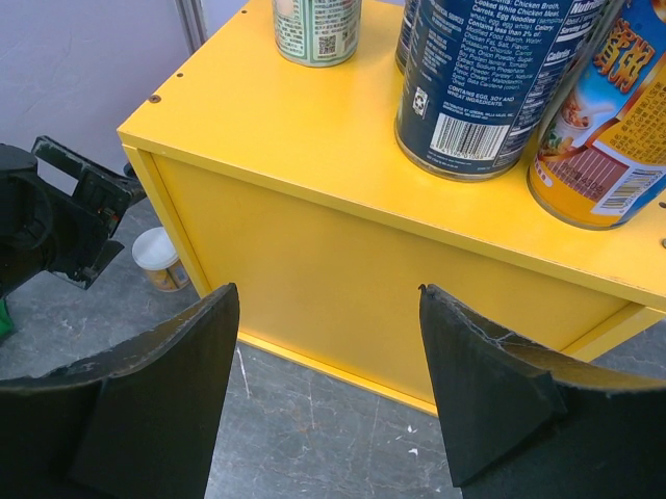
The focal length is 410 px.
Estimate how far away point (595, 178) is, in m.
0.204
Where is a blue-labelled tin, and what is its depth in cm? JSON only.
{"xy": [489, 61], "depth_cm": 18.4}
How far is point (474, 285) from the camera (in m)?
0.268
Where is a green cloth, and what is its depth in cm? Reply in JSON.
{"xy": [5, 321], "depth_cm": 53.7}
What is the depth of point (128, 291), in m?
0.582
